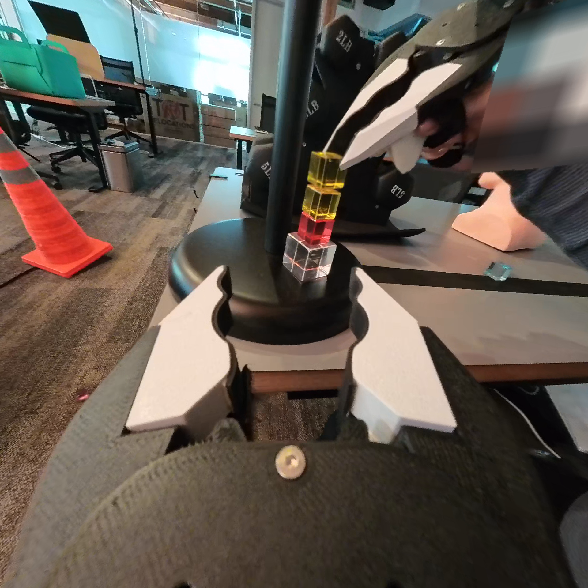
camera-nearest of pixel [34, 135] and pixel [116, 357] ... Pixel [116, 357].
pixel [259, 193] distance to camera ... 47.9 centimeters.
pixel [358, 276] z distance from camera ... 12.2 centimeters.
